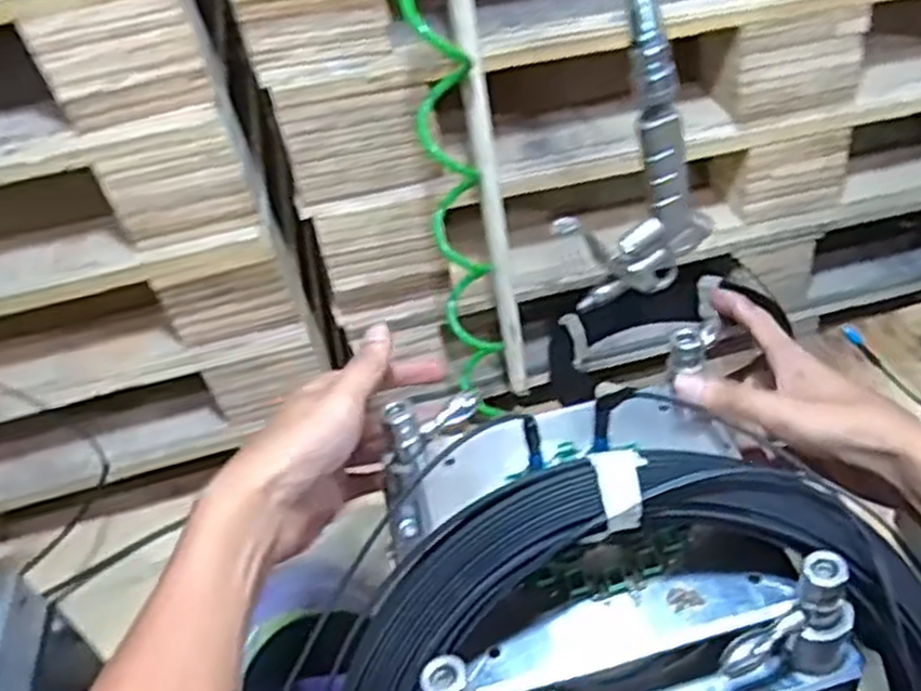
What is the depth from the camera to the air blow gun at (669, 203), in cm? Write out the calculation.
Edge pixels: (637, 125), (678, 266)
True size parallel to the image plane ≈ 8.8 cm
Apparent size = √((678 - 637)² + (266 - 125)²) = 147 px
Focal length ≈ 840 px
Distance = focal length × true size / apparent size = 840 × 8.8 / 147 = 50.3 cm
